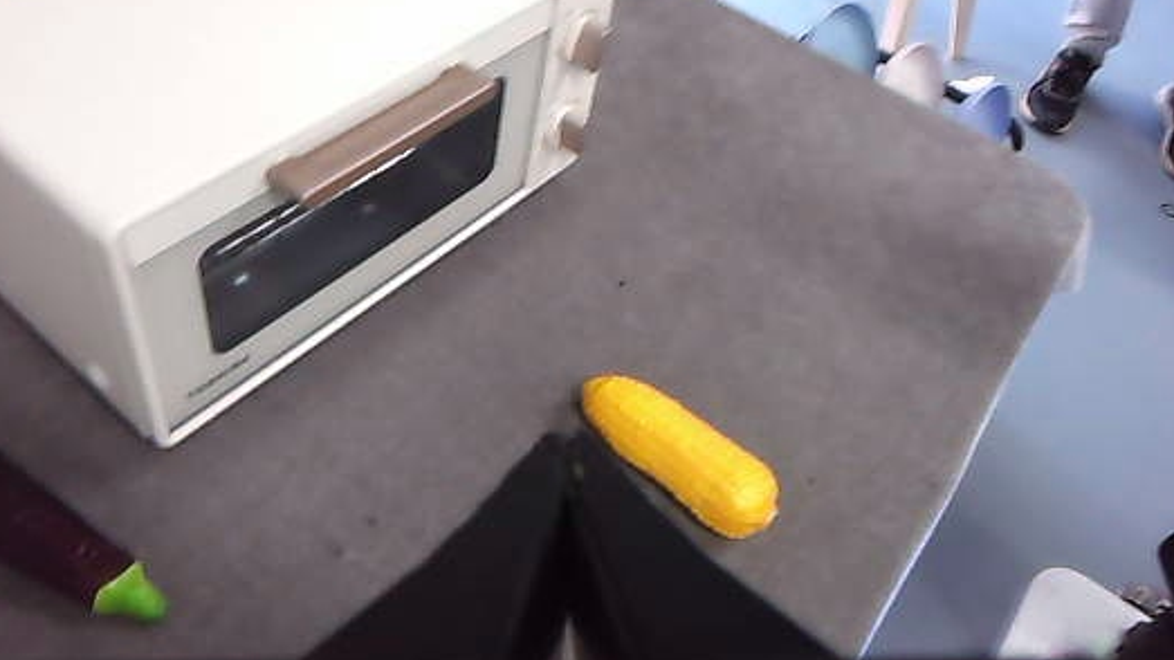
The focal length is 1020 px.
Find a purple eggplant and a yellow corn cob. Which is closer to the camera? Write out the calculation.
Purple eggplant: at (21, 519), depth ≈ 51.0 cm
Yellow corn cob: at (679, 456), depth ≈ 58.4 cm
Comparison: 51.0 < 58.4
Answer: purple eggplant
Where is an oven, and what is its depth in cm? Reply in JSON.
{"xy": [169, 55], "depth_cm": 49.5}
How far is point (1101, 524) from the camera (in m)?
1.58
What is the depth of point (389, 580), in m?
0.55
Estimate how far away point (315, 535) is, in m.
0.56
